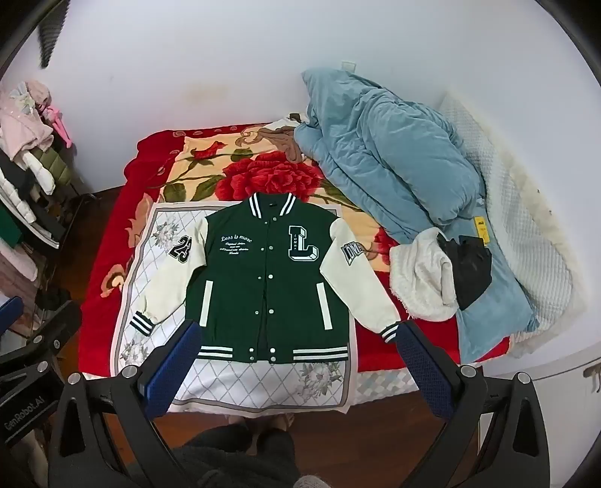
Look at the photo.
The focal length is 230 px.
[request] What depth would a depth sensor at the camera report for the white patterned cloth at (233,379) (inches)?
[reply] 25.1
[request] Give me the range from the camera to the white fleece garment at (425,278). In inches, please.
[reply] 32.0
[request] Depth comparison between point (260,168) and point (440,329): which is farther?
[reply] point (260,168)
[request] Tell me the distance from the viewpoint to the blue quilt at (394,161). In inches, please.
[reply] 33.6
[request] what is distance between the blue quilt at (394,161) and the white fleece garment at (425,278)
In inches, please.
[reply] 19.5
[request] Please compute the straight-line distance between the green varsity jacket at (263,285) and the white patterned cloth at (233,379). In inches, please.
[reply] 13.7
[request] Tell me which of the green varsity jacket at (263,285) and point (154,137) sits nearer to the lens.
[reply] green varsity jacket at (263,285)
